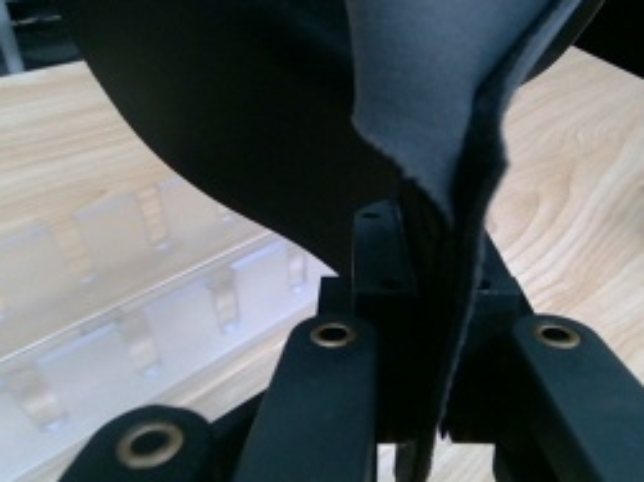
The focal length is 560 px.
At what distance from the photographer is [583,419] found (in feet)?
0.191

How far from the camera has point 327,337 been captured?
77 mm

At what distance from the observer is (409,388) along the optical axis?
0.085 m

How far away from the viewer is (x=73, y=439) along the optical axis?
306 mm

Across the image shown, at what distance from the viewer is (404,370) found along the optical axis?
0.276 feet

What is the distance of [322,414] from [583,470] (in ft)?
0.089

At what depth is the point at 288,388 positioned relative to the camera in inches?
2.58

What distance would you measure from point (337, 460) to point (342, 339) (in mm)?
22

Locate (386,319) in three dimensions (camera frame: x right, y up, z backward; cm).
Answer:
(1.0, -1.1, -8.2)

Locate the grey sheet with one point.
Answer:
(455, 62)

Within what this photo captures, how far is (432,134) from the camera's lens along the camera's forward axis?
7.0cm

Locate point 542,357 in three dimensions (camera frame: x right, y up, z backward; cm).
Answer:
(2.8, -1.5, -6.9)

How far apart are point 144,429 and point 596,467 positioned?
1.81 inches

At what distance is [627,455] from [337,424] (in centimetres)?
2.9

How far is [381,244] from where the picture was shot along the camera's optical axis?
0.096 meters
